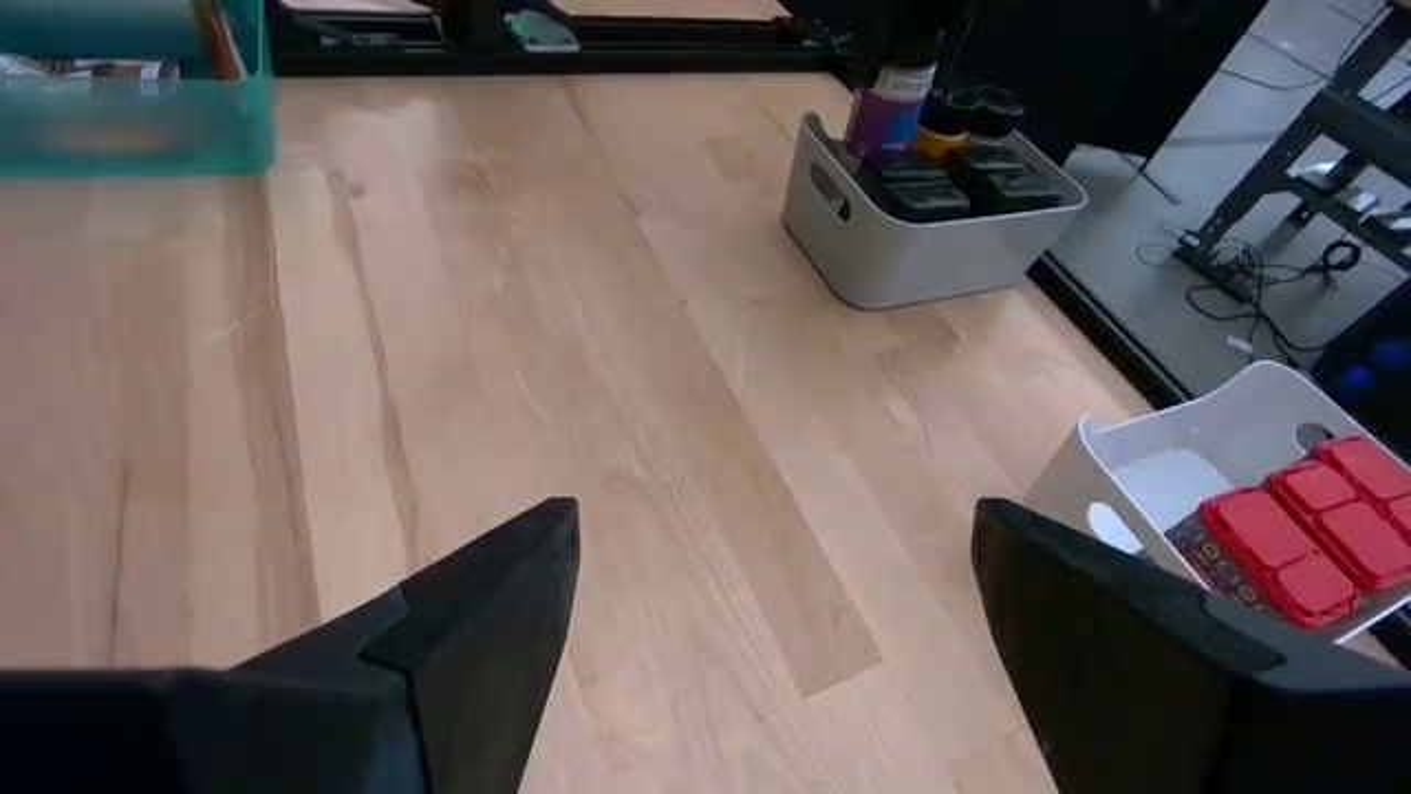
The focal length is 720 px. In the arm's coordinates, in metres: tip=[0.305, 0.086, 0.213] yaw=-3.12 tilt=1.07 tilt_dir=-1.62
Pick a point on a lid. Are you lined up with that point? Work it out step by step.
Lid: pixel (1354, 455)
Where the gripper would land if it went straight down: below the image
Error right in the image ≈ 0.364 m
Error up in the image ≈ 0.170 m
Image right, in the arm's axes = (cos(yaw), sin(yaw)) = (cos(-3.12), sin(-3.12)) = (-1.000, -0.022)
Image up, in the arm's axes = (-sin(yaw), cos(yaw)) = (0.022, -1.000)
Move = error right × image right + error up × image up = 0.364 × (-1.000, -0.022) + 0.170 × (0.022, -1.000) = (-0.360, -0.178) m
New position = tip + move = (0.305, 0.086) + (-0.360, -0.178) = (-0.055, -0.092) m
Length of the move = √((-0.360)² + (-0.178)²) = 0.402 m
Lined up (within 0.02 m)? 0.402 ≥ 0.02, so no
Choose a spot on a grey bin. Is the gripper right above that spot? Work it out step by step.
Grey bin: pixel (894, 263)
Where the gripper would land if it went straight down: below the image
Error right in the image ≈ 0.137 m
Error up in the image ≈ 0.321 m
Image right, in the arm's axes = (cos(yaw), sin(yaw)) = (cos(-3.12), sin(-3.12)) = (-1.000, -0.022)
Image up, in the arm's axes = (-sin(yaw), cos(yaw)) = (0.022, -1.000)
Move = error right × image right + error up × image up = 0.137 × (-1.000, -0.022) + 0.321 × (0.022, -1.000) = (-0.130, -0.324) m
New position = tip + move = (0.305, 0.086) + (-0.130, -0.324) = (0.175, -0.238) m
Length of the move = √((-0.130)² + (-0.324)²) = 0.349 m
Lined up (within 0.02 m)? 0.349 ≥ 0.02, so no
